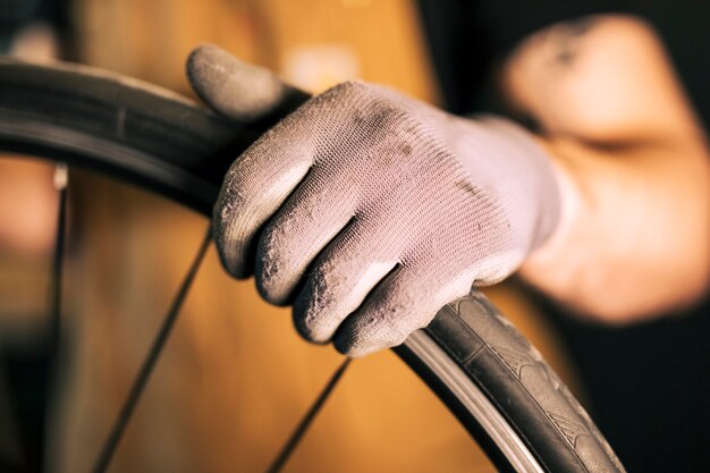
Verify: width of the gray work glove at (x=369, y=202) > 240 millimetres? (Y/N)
N
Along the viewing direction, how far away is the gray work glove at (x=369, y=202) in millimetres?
351 millimetres
